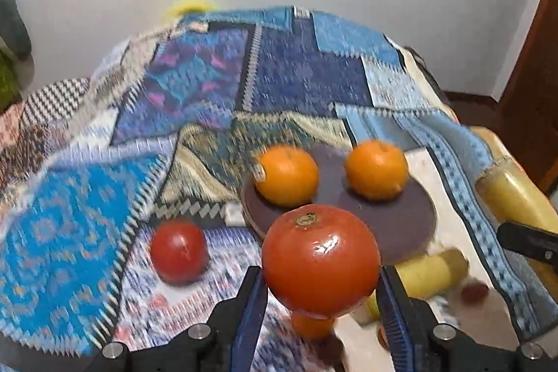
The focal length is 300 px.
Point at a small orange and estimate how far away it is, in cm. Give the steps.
Position in the image: (376, 167)
Endpoints: (348, 156), (405, 184)
Span in the image = sqrt((405 - 348)^2 + (184 - 156)^2) = 64 px
Real span: about 6.6 cm
Distance = focal length * real span / span in the image = 300 * 6.6 / 64 = 30.9 cm
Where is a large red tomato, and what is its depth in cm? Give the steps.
Position in the image: (321, 256)
Endpoints: (262, 254), (379, 268)
Span in the image = sqrt((379 - 262)^2 + (268 - 254)^2) = 118 px
Real span: about 4.3 cm
Distance = focal length * real span / span in the image = 300 * 4.3 / 118 = 10.9 cm
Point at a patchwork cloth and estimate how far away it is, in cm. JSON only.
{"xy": [148, 142], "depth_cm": 35.4}
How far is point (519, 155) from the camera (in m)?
1.88
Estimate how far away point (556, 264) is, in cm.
12.7
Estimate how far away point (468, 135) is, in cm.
38.5
